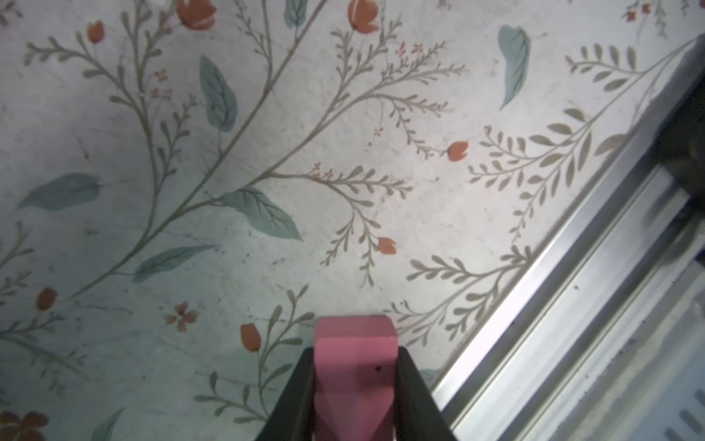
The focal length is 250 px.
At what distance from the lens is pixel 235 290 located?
0.091 m

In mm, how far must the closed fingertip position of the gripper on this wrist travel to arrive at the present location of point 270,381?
32

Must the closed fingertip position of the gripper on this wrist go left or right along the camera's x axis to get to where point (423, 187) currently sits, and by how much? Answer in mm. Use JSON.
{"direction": "right", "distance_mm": 27}

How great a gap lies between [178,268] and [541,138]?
0.146m

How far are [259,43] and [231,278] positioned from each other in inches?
3.10

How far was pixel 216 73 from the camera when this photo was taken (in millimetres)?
85

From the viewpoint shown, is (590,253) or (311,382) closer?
(311,382)

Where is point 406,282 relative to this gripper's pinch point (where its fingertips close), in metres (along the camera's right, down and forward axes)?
(0.021, -0.027, 0.002)

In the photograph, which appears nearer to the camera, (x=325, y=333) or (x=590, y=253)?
(x=325, y=333)

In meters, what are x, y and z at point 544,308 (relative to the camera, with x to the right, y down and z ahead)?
(0.082, 0.035, 0.105)

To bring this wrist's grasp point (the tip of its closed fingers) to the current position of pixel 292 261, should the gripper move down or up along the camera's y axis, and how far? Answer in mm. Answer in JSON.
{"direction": "up", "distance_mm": 36}

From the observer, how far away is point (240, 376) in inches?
3.70

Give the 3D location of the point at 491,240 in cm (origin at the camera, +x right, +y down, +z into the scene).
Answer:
(5.7, 0.8, 10.0)

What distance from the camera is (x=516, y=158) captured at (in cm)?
9.8

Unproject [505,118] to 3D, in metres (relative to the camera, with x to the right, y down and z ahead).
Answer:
(0.060, -0.037, 0.096)

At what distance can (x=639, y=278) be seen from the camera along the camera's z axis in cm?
10.9

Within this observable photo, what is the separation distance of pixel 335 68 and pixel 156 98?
62 mm

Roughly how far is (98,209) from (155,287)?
31 millimetres

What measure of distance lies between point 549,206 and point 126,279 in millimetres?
164

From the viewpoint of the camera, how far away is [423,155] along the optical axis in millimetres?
94

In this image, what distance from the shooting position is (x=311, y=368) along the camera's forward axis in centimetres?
8.2

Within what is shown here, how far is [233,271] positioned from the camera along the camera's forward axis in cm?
9.1

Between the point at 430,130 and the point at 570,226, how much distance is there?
7.1cm

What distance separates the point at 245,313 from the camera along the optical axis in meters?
0.092
